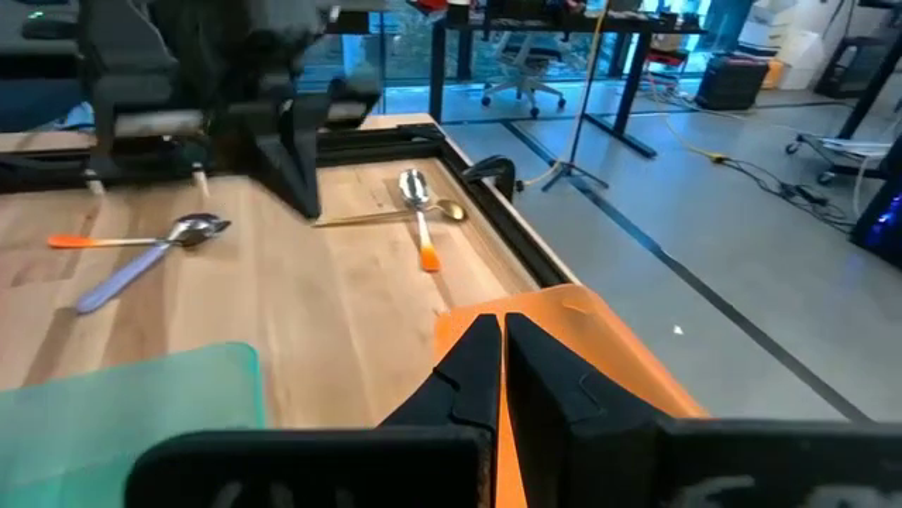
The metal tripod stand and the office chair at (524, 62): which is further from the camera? the office chair
